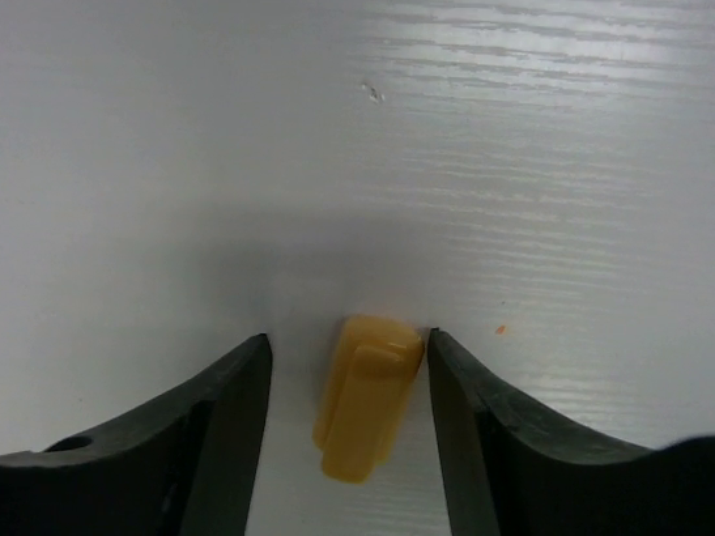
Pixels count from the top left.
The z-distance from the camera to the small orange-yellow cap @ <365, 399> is one hundred forty-five millimetres.
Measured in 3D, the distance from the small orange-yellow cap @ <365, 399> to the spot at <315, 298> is thirty-two millimetres.
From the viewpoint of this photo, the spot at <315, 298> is one hundred fifty-one millimetres away.
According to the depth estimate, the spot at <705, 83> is one hundred thirty-three millimetres from the camera.
